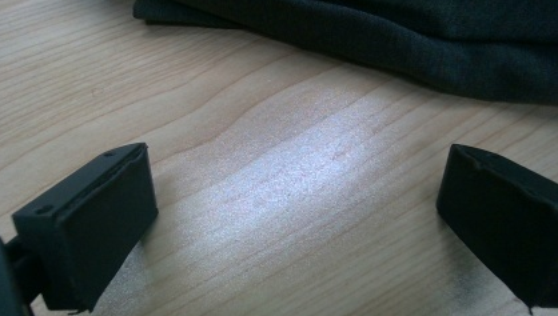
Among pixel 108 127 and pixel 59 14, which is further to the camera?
pixel 59 14

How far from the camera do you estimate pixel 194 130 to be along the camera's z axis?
0.357 feet

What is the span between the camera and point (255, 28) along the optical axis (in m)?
0.123

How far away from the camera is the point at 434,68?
0.108m

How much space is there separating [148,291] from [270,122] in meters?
0.070

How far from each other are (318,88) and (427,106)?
0.146 feet

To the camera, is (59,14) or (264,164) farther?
(59,14)

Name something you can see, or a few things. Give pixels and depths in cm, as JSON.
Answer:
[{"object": "cloth", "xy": [407, 44], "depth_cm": 10.6}]

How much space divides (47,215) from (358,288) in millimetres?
83

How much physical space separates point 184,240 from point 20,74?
0.098m

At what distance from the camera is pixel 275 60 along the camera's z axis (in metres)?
0.122

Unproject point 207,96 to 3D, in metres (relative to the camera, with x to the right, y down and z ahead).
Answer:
(-0.028, -0.024, 0.114)

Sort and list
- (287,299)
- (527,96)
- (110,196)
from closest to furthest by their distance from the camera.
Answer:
1. (110,196)
2. (287,299)
3. (527,96)

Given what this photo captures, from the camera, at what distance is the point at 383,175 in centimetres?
10.5

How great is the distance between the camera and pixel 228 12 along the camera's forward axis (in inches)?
4.62

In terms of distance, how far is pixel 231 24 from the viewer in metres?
0.126

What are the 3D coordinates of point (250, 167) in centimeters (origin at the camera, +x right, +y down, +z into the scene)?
(-1.0, 0.3, 10.4)

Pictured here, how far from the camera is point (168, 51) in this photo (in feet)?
0.401
